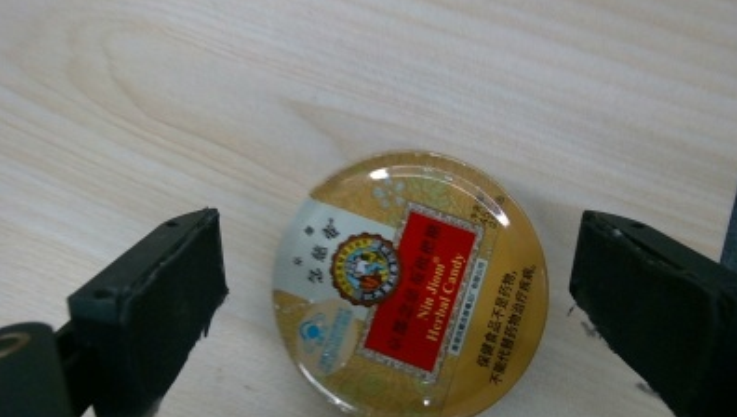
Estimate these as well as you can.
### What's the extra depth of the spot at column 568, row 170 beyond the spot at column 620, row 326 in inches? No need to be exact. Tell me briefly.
Around 2 inches deeper.

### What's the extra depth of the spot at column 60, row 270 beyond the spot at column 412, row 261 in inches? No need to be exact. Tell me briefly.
Around 1 inch deeper.

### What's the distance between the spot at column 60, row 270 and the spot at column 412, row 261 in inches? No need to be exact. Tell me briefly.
Roughly 4 inches.

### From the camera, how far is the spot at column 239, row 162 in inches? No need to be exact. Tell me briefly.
I'd say 5 inches.

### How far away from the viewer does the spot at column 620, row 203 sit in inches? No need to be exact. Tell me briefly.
5 inches.

